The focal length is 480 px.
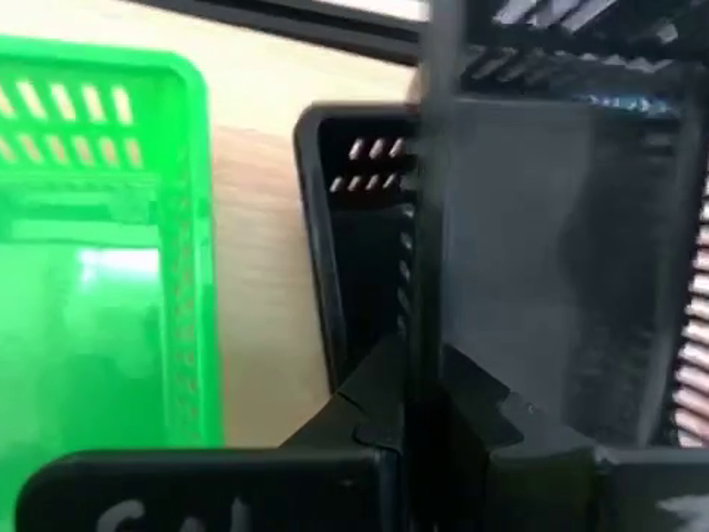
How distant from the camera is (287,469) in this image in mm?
35

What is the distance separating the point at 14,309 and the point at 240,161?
0.087 metres

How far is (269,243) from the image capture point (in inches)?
6.98

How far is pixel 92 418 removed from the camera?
0.153 meters

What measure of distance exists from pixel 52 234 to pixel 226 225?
55mm

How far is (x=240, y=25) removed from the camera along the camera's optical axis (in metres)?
0.202

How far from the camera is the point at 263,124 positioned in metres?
0.182

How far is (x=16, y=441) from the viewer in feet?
0.479

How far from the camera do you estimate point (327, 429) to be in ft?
0.208

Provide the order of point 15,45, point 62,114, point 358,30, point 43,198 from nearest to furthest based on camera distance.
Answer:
point 15,45 → point 62,114 → point 43,198 → point 358,30

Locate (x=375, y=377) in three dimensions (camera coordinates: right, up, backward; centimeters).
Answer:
(0.4, -1.9, -8.0)

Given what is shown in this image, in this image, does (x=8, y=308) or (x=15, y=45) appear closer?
(x=15, y=45)

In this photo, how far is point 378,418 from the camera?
0.066m

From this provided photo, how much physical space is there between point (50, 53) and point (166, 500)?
0.115 metres

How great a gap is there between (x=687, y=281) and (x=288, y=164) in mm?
158

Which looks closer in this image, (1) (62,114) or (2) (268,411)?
(1) (62,114)

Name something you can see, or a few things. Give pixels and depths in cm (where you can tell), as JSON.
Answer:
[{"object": "green basket", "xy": [36, 266], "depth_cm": 15.3}, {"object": "black basket", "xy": [427, 253]}]

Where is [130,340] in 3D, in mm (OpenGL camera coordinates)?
(-74, -25, -159)
